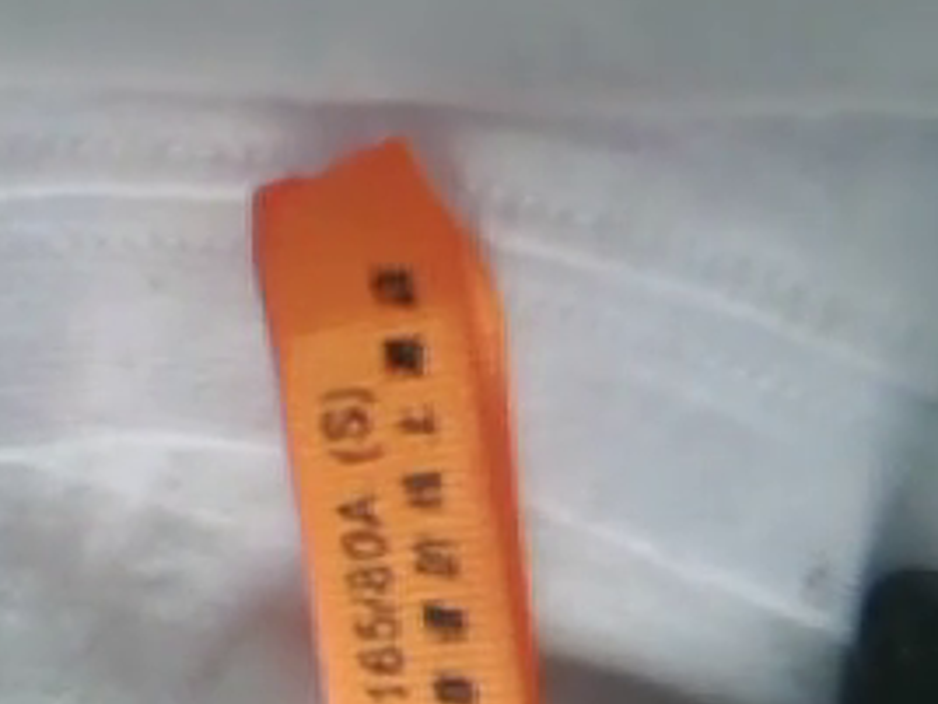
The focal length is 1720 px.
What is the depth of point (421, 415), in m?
0.104
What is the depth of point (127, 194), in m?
0.114
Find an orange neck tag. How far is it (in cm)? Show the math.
Position in the image: (407, 502)
Edge pixels: (301, 540), (519, 505)
Size in the image = √((519 - 301)² + (540 - 505)²) = 221 px
Actual size ≈ 1.4 cm
Depth = focal length · actual size / size in the image = 1720 · 1.4 / 221 = 10.9 cm
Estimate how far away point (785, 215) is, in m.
0.110
